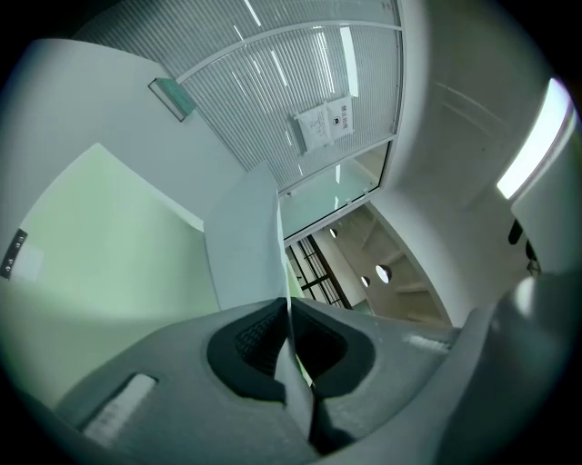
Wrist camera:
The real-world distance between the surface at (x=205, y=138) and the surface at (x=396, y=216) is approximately 259.5 centimetres.
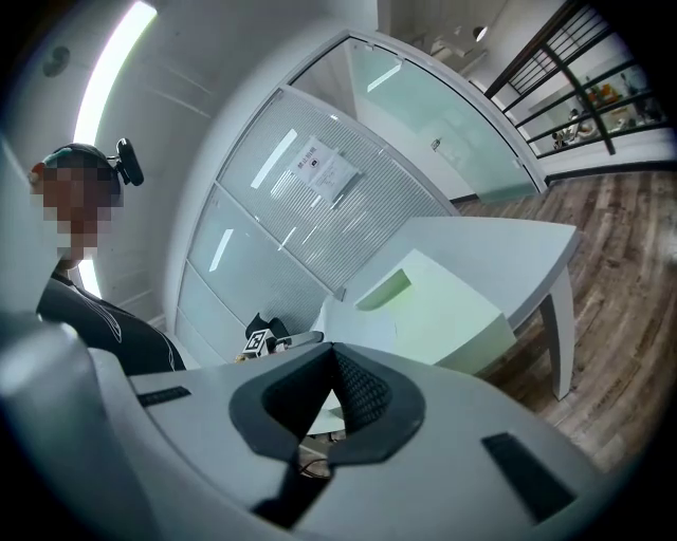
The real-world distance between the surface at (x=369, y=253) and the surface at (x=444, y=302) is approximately 107.9 centimetres.
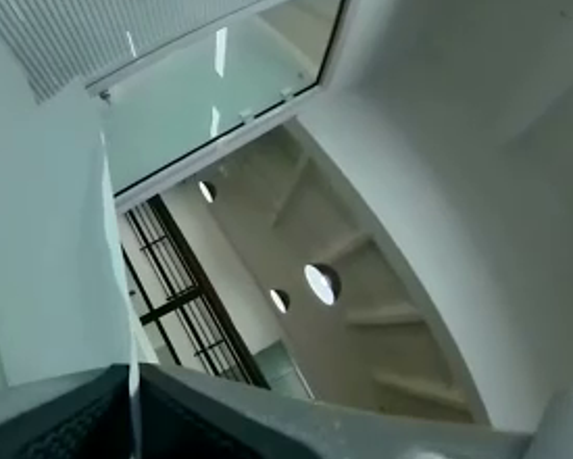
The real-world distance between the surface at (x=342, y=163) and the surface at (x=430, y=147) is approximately 82.9 centimetres.
